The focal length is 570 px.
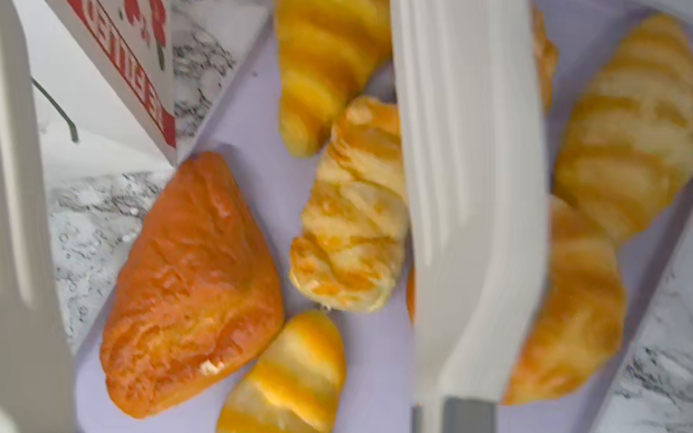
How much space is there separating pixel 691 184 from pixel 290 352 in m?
0.24

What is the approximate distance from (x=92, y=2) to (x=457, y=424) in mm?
245

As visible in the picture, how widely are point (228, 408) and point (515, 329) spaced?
0.826 ft

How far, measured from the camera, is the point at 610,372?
0.32 m

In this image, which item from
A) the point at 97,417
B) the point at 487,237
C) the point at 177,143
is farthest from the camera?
the point at 177,143

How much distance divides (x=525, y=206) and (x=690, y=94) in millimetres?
308

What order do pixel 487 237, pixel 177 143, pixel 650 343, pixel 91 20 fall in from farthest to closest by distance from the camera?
pixel 177 143
pixel 650 343
pixel 91 20
pixel 487 237

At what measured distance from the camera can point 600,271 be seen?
0.957 ft

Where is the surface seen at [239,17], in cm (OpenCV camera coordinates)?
(-7.4, -12.1, 38.5)

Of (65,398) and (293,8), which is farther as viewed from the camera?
(293,8)

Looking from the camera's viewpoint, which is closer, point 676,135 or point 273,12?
point 676,135

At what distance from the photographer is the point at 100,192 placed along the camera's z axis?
1.154 ft

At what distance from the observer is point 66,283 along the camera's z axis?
0.34m

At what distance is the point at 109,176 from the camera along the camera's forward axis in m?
0.35

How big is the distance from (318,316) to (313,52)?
0.14m

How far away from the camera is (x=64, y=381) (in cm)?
7.0

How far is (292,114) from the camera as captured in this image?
0.34 metres

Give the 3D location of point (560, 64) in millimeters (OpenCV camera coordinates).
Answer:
(124, -82, 375)

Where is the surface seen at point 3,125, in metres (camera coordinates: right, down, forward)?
(-0.051, -0.013, 0.080)

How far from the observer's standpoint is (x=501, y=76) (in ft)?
0.22

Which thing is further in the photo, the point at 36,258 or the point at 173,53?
the point at 173,53

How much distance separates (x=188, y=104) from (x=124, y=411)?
0.18 meters

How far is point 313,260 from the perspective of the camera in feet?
0.98
